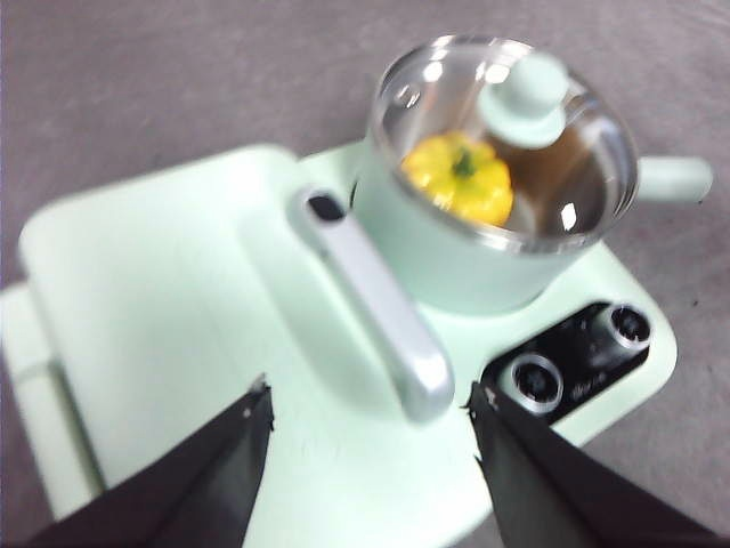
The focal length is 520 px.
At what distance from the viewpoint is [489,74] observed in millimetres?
350

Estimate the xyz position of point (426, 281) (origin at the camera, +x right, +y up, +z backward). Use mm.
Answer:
(32, -4, -315)

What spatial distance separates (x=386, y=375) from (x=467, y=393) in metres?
0.065

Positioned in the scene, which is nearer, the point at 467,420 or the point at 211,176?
the point at 467,420

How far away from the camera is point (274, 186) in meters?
0.318

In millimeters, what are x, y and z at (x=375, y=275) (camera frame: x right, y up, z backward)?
(1, 0, -258)

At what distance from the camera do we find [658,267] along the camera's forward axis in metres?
0.470

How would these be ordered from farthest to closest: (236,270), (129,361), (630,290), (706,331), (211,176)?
(706,331), (630,290), (211,176), (236,270), (129,361)

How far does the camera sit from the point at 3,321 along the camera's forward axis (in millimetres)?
258

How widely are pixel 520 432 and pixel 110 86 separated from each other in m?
0.477

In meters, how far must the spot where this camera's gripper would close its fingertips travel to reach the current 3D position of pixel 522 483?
0.042

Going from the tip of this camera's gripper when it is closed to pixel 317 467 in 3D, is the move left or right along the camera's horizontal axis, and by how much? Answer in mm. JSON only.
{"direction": "left", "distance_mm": 27}

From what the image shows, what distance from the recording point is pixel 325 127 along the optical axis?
47.4 centimetres

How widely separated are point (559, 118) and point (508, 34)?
368 mm

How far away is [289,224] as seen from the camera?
303 mm

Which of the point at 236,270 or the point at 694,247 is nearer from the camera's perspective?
the point at 236,270

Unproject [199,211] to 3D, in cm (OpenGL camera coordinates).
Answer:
(-10.1, 3.6, -30.0)

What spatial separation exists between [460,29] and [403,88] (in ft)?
1.076

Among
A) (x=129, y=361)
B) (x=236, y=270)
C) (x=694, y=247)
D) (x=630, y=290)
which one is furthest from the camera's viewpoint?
(x=694, y=247)

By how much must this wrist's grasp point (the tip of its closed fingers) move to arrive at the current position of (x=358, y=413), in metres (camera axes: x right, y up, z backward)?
(-0.008, -0.039, -0.134)

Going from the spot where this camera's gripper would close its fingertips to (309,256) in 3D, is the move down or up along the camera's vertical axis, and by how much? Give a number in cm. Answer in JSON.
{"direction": "up", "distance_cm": 4.0}

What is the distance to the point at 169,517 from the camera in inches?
2.92

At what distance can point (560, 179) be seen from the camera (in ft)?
1.167

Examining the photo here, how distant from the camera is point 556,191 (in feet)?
1.184

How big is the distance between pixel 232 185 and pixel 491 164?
0.542 ft

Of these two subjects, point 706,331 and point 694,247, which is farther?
point 694,247

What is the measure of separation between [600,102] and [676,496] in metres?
0.276
